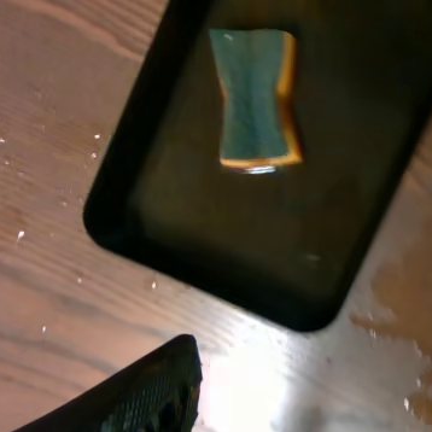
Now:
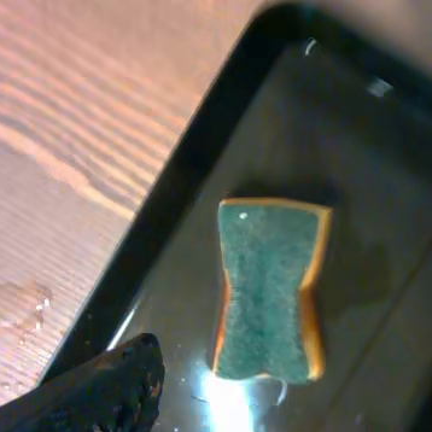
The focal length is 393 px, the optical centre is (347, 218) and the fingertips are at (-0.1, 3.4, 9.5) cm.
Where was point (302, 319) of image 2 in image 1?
[280, 114]
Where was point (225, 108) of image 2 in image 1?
out of view
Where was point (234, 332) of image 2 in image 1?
[233, 124]
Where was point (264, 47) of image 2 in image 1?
out of view
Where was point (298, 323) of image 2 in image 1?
[277, 116]
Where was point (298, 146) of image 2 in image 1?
out of view
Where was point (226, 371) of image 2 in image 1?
[230, 154]
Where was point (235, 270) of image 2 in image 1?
[228, 80]
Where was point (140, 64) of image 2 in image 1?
out of view
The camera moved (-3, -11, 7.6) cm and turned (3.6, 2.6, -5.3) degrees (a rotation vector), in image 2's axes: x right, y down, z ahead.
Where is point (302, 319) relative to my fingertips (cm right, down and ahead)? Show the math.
Match in image 1: (280, 114)
Lens distortion: small
With the camera's turn undone = (280, 114) rotated by (-3.6, -2.6, 5.3) degrees = (271, 133)
Disparity in y = 133 − 319 = -186 px
Pixels from centre = 133 − 218 = -85 px
Depth = (focal length × move down − pixels from centre × move ahead) ÷ disparity = (393 × (-11) − (-85) × 7.6) ÷ (-186) = (-4323 − (-646)) ÷ (-186) = -3677 ÷ (-186) = 19.8 cm
Right of the camera = (x − centre x) × depth ÷ focal length = (302 − 347) × 19.8 ÷ 393 = -2.3 cm
Down from the camera = (y − centre y) × depth ÷ focal length = (319 − 218) × 19.8 ÷ 393 = 5.1 cm
Offset = (right, down, depth) − fingertips = (-2.3, 5.1, 19.8) − (-0.1, 3.4, 9.5) = (-2.2, 1.7, 10.3) cm
Would closing now pinch that exact spot? no
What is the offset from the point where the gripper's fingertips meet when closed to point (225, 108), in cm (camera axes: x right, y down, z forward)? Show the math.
Match in image 1: out of view, so can't triangulate
Estimated depth ≈ 19.6 cm
Right of the camera = (x − centre x) × depth ÷ focal length = (225 − 347) × 19.6 ÷ 393 = -6.1 cm
Down from the camera = (y − centre y) × depth ÷ focal length = (108 − 218) × 19.6 ÷ 393 = -5.5 cm
Offset = (right, down, depth) − fingertips = (-6.1, -5.5, 19.6) − (-0.1, 3.4, 9.5) = (-6.0, -8.9, 10.1) cm
Would closing now pinch that exact spot? no
